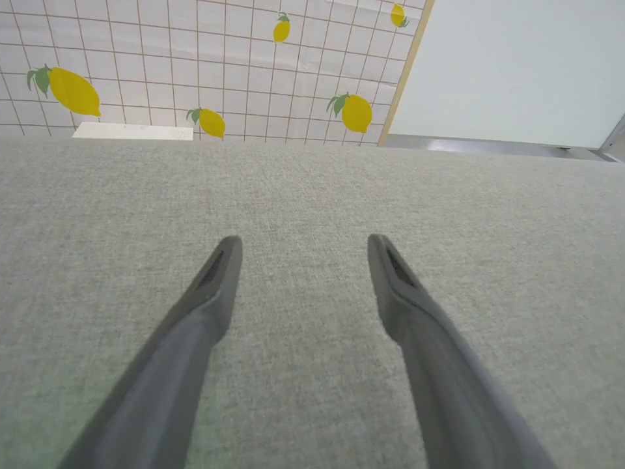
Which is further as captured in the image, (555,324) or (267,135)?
(267,135)

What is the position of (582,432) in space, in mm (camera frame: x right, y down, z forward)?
(83, 61, 101)

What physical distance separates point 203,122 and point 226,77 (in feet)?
0.35

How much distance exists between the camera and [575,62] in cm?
103.5

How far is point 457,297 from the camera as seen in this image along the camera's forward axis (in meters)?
0.14

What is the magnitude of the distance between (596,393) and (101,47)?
2.401 ft

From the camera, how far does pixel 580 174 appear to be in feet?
0.96

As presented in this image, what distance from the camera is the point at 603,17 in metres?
0.95

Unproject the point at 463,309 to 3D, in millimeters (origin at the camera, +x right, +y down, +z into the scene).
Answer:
(60, 30, 131)

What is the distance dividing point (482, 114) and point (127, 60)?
104.7 cm

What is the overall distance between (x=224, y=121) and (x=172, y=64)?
14.6 cm

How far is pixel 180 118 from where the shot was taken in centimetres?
64.3

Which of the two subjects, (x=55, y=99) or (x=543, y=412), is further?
(x=55, y=99)

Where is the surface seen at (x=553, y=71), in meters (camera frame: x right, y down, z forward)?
(0.780, -0.529, 1.036)

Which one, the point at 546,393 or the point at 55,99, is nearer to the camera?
the point at 546,393

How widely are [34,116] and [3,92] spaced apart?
59mm

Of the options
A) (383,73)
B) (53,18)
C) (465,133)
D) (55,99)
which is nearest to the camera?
(53,18)

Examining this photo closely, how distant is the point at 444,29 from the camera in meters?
0.85

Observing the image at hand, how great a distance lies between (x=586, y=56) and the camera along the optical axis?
1030 mm

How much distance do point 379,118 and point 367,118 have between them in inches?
1.27

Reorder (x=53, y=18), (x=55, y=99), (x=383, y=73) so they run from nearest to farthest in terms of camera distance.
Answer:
(x=53, y=18) < (x=55, y=99) < (x=383, y=73)

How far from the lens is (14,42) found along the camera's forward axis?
474 millimetres

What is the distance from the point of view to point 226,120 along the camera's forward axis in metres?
0.67
